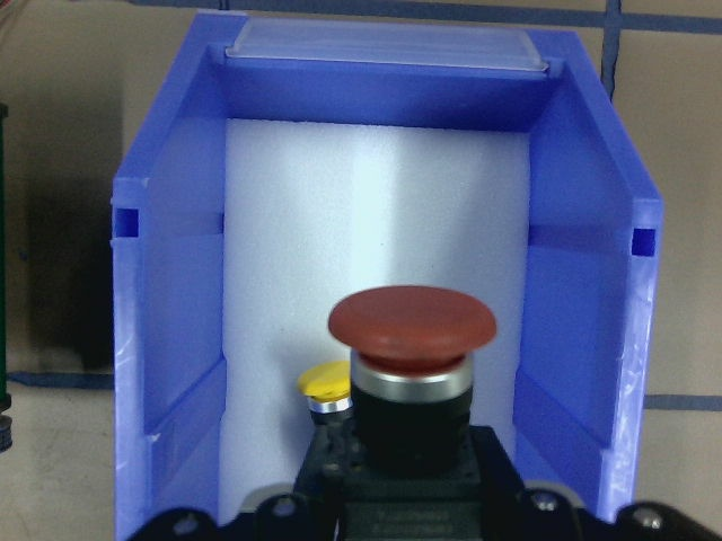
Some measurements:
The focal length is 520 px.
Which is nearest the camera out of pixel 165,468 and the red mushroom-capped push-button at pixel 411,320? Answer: red mushroom-capped push-button at pixel 411,320
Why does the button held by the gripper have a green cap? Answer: Its cap is red, not green.
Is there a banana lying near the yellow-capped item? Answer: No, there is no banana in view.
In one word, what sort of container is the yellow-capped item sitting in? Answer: Bin
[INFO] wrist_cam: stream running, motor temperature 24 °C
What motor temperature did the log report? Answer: 24 °C
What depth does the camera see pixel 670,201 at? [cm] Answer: 33.1
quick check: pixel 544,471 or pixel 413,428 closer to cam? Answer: pixel 413,428
